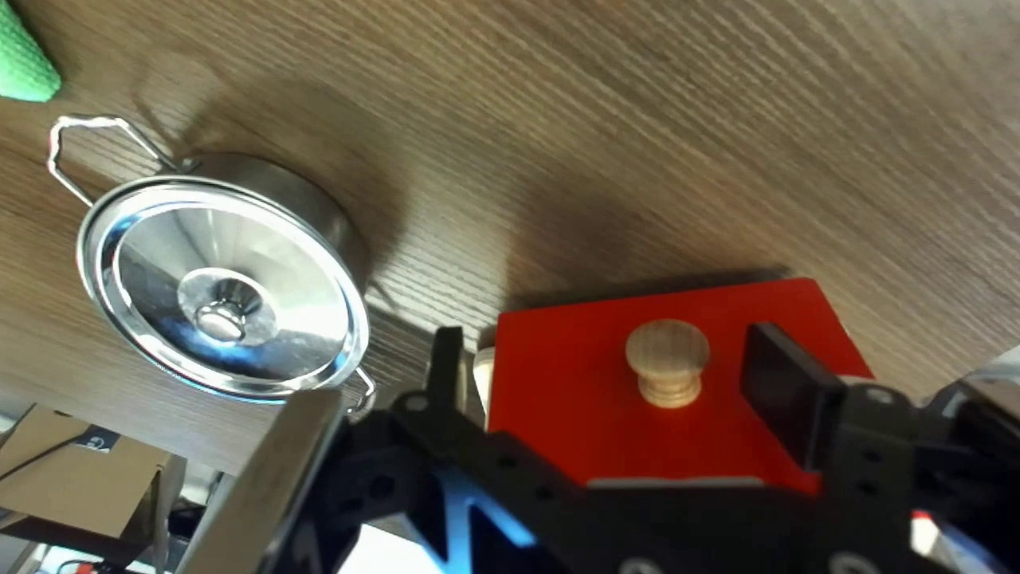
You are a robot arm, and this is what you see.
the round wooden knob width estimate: 22 mm.
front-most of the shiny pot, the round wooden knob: The round wooden knob.
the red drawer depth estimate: 186 mm.
